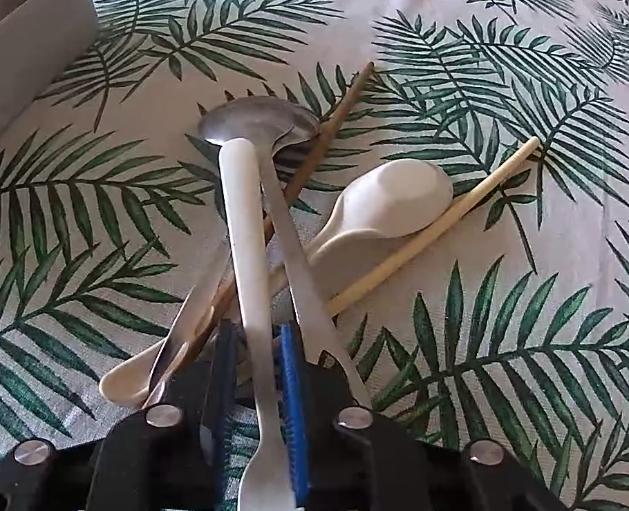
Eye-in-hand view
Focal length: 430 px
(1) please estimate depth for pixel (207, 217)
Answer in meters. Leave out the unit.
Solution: 0.155
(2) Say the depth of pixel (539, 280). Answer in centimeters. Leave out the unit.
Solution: 15.2
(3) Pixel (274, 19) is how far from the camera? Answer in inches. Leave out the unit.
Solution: 8.9
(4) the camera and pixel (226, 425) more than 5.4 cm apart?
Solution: Yes.
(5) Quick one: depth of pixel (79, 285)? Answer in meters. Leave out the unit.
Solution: 0.137
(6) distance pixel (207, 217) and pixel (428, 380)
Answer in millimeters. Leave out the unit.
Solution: 98
